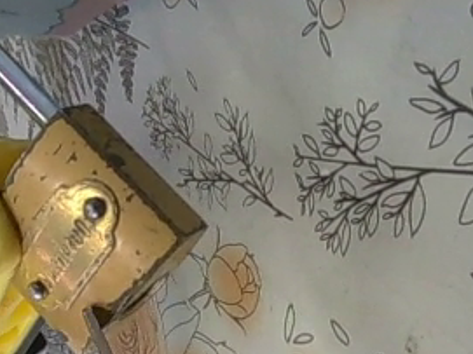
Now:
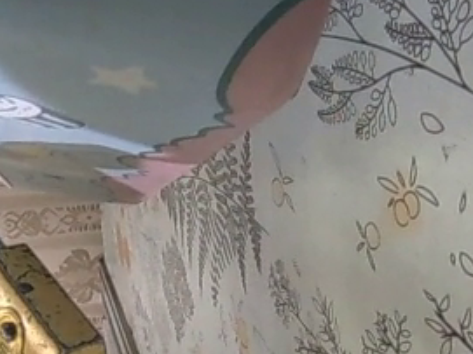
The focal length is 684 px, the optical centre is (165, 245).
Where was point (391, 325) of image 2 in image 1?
[349, 120]
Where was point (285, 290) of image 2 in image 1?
[170, 113]
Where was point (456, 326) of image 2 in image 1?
[465, 99]
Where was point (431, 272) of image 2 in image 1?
[433, 36]
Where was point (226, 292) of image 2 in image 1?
hidden
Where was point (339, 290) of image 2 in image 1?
[263, 94]
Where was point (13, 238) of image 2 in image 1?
out of view
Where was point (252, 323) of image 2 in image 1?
hidden
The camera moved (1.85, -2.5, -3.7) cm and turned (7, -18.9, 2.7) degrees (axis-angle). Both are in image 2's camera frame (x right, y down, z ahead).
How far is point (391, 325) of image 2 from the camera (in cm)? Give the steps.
Same point in image 1: (349, 120)
Lens distortion: small
Without the rotation = (349, 120) rotated by (-7, 18.9, -2.7) degrees = (614, 177)
Disparity in x = 614 - 391 = 223 px
Pixels from centre = 614 - 165 = 449 px
Depth = (focal length * move right - pixels from centre * move ahead) / disparity = (684 * 1.85 - 449 * (-3.7)) / 223 = (1265.4 - (-1661.3)) / 223 = 2926.7 / 223 = 13.1 cm
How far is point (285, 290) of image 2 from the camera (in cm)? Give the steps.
Same point in image 1: (170, 113)
Lens distortion: small
Without the rotation = (170, 113) rotated by (-7, 18.9, -2.7) degrees = (398, 188)
Disparity in x = 398 - 285 = 113 px
Pixels from centre = 398 - 165 = 233 px
Depth = (focal length * move right - pixels from centre * move ahead) / disparity = (684 * 1.85 - 233 * (-3.7)) / 113 = (1265.4 - (-862.1)) / 113 = 2127.5 / 113 = 18.8 cm
